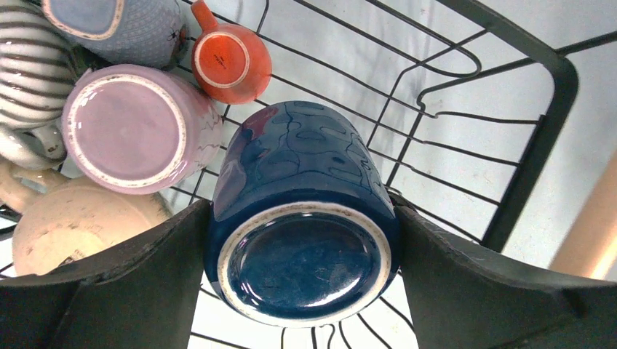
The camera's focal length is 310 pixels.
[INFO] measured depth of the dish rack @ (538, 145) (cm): 18.3
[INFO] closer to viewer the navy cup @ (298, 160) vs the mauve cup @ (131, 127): navy cup
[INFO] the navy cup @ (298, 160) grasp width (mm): 73
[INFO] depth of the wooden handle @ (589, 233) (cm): 14.3
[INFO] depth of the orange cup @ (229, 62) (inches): 8.8
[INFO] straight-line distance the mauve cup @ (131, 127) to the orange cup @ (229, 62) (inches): 3.1
